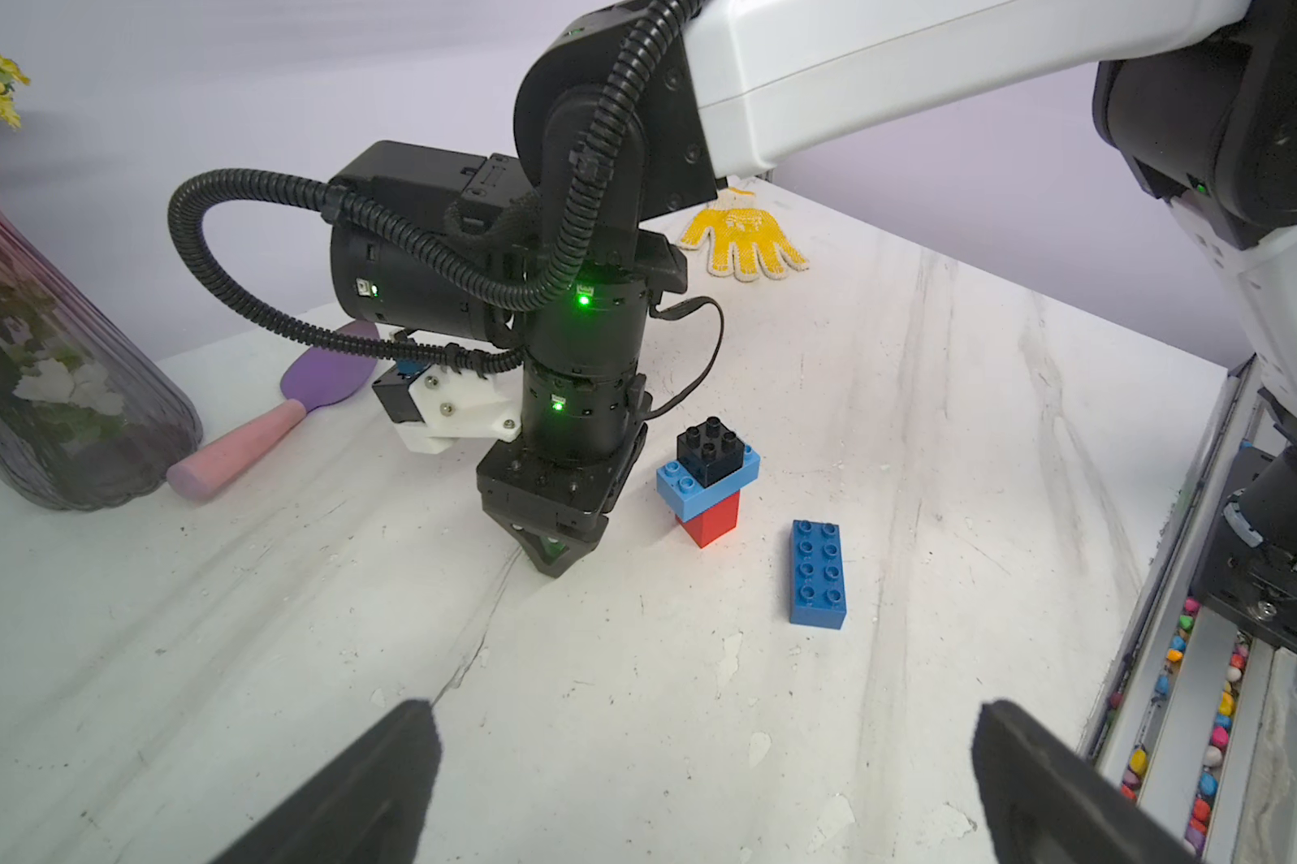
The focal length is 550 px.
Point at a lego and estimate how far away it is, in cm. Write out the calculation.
Position in the image: (815, 538)
Endpoints: (818, 626), (820, 523)
Size in pixels = √((820 − 818)² + (626 − 523)²) = 103 px
Physical size ≈ 6.6 cm
Distance from the camera = focal length × physical size ÷ size in pixels = 550 × 6.6 ÷ 103 = 35.2 cm
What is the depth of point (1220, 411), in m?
0.545
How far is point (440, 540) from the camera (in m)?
0.375
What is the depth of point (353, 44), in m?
0.504
